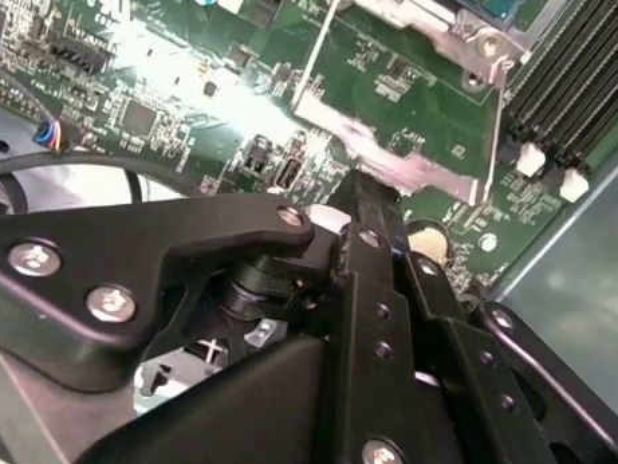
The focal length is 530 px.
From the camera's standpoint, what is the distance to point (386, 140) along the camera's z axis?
204 mm

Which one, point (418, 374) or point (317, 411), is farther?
point (418, 374)

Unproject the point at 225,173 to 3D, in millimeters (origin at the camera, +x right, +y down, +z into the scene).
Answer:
(-33, -23, 214)

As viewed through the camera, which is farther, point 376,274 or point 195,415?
point 376,274

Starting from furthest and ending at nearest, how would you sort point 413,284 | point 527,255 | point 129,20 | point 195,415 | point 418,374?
point 527,255 → point 129,20 → point 413,284 → point 418,374 → point 195,415

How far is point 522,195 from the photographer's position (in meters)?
0.212

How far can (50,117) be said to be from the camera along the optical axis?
18.8 cm

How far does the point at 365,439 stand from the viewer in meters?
0.065

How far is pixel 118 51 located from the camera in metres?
0.192

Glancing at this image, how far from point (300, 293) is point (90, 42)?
0.444 feet

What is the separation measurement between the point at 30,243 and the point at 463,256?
0.188 meters

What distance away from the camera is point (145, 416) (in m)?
0.065

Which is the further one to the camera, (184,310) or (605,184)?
(605,184)

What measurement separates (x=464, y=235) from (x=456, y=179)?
0.078 metres

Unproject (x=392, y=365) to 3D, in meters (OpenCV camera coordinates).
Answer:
(0.013, 0.020, 0.080)

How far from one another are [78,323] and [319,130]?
15.0 cm

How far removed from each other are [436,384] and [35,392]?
63 mm

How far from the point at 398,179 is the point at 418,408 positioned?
8.4 centimetres

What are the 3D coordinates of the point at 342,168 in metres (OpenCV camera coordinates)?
(0.013, -0.025, 0.211)

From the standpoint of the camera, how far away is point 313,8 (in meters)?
0.180

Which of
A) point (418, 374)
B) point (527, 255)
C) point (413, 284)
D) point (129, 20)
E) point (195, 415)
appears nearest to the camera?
point (195, 415)

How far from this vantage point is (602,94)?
0.615 feet

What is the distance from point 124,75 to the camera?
0.196m
